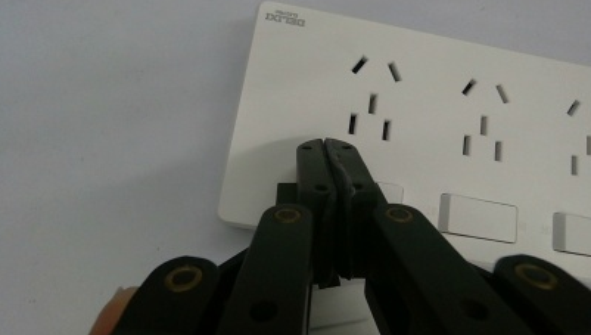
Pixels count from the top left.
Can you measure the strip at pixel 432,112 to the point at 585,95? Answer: 0.066 m.
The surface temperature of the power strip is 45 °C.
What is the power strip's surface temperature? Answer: 45 °C
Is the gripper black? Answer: Yes, it is.
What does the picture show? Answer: A black gripper is positioned over a white multi-socket power strip on a pale surface.
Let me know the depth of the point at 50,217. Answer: 0.126 m.
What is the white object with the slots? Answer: It is a power strip with several sockets.
